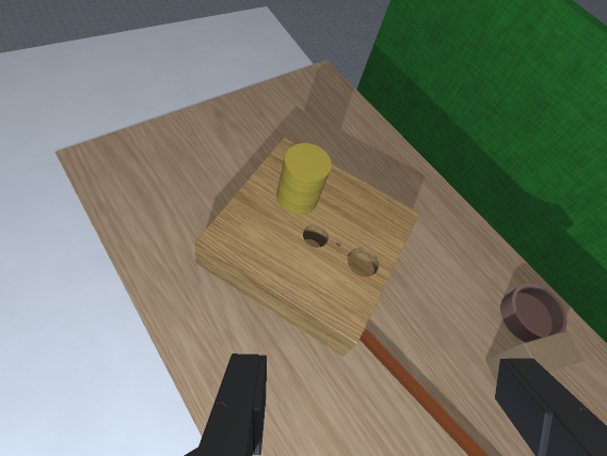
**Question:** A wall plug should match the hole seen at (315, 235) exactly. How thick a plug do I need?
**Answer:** 2.8 centimeters

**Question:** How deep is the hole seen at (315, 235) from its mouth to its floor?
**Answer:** 3.4 centimeters

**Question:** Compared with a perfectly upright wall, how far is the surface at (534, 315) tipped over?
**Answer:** 90 degrees

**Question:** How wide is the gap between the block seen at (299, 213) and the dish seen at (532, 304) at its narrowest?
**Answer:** 13.7 centimeters

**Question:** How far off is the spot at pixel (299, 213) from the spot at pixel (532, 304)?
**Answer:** 30.4 centimeters

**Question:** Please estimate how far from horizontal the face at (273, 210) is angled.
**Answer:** 0 degrees

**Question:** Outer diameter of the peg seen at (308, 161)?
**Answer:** 4.8 centimeters

